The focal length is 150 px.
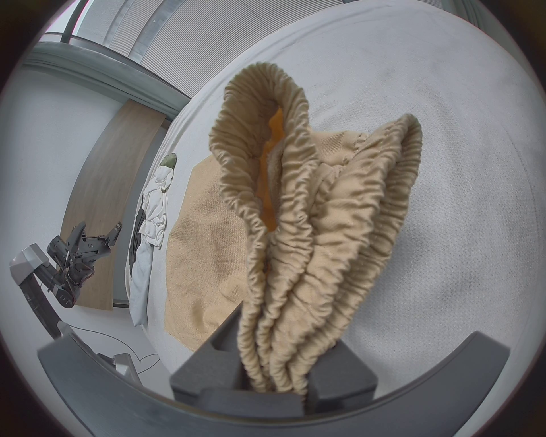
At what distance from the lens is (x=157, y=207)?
1.132 ft

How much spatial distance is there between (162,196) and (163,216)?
0.072 metres

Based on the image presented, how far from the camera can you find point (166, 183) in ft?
1.230

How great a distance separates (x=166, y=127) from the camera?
1.006m

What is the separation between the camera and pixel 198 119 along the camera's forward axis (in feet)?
1.292

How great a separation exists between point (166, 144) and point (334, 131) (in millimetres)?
985

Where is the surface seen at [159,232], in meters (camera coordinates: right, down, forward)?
(-0.287, 0.034, 0.319)

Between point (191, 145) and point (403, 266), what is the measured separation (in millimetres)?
466

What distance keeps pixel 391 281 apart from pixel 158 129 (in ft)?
5.052

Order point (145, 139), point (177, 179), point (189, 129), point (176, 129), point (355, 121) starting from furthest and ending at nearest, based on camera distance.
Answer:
1. point (145, 139)
2. point (176, 129)
3. point (189, 129)
4. point (177, 179)
5. point (355, 121)

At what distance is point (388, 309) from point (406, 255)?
0.032m

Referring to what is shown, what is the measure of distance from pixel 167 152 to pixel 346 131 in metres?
0.676

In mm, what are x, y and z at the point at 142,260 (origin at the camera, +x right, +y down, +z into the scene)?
(-403, 127, 358)

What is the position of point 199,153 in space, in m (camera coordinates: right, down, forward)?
(-0.159, -0.146, 0.288)

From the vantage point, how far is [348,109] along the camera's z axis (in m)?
0.104

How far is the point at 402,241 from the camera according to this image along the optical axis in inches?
2.62

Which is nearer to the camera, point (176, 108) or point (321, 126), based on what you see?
point (321, 126)

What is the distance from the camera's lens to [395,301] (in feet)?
0.199

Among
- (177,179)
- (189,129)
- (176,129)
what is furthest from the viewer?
(176,129)

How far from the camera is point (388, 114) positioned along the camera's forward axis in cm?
8.2

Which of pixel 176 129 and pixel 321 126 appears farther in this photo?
pixel 176 129

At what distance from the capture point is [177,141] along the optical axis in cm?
49.0
